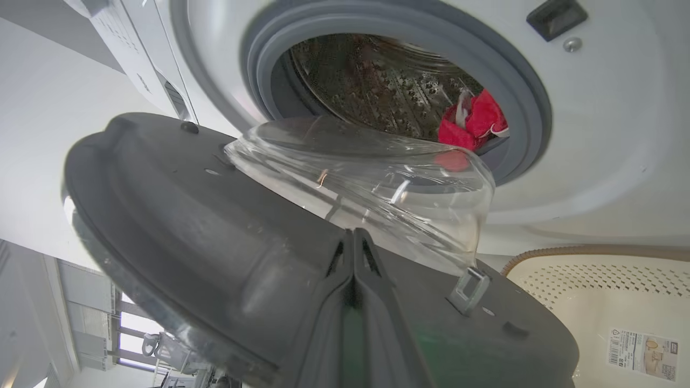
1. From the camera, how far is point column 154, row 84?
It's about 13.5 inches away.
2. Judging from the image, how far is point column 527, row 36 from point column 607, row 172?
That's roughly 6.3 inches.
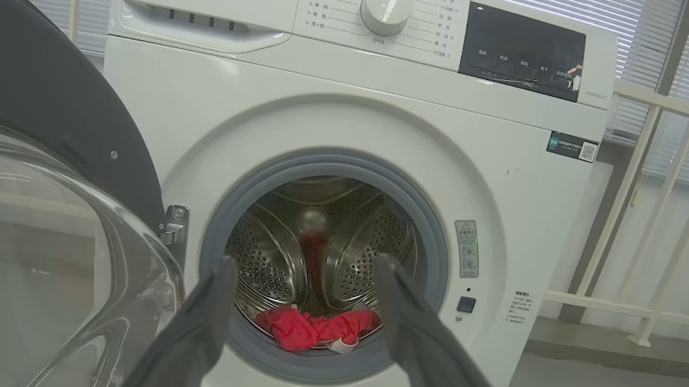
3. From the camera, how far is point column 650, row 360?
It's about 57.6 inches away.
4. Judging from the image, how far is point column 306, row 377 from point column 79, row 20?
That's roughly 51.9 inches.
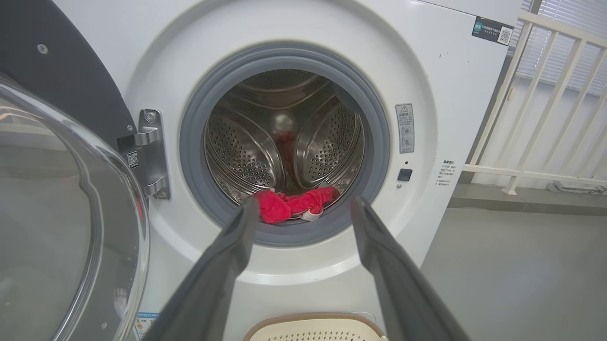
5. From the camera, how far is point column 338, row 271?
It's about 18.0 inches away.
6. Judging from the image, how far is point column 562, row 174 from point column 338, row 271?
That's roughly 80.7 inches.
